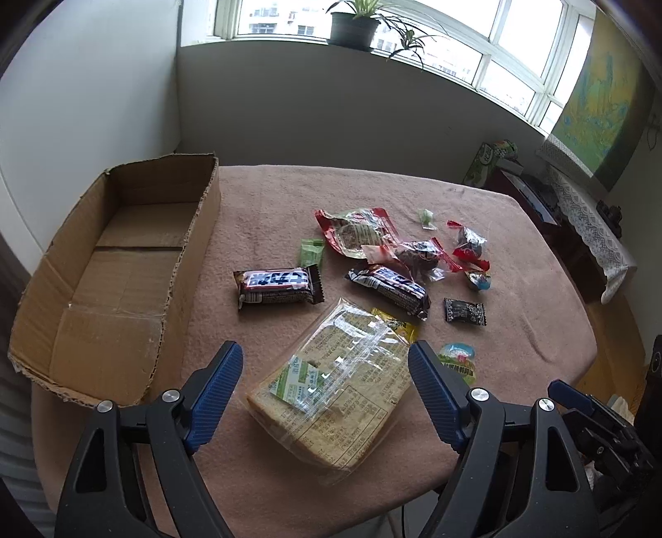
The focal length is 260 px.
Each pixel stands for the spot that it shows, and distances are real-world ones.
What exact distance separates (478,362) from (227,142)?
0.843m

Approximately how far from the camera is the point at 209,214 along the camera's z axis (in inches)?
8.71

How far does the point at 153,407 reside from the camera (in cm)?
6.3

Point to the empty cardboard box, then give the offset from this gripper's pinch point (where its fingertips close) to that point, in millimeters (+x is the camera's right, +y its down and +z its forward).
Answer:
(116,264), offset (-223, -46, 72)

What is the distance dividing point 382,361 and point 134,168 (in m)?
0.337

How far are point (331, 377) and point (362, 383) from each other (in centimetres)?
2.1

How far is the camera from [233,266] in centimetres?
23.4

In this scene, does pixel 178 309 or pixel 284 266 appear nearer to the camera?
pixel 178 309

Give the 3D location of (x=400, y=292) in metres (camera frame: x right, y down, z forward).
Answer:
(0.069, 0.016, 0.228)

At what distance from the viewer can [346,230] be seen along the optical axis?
0.904 ft

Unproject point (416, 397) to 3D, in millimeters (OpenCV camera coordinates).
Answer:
(75, 102, 185)

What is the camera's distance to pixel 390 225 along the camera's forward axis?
0.311 meters

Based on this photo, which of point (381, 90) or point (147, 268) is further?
point (381, 90)

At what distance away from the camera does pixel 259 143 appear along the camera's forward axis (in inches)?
28.39

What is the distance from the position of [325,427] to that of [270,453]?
0.051 meters

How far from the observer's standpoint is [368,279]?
0.237 metres

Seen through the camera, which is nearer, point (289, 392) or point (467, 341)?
point (289, 392)

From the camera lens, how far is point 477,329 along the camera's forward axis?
0.237 m
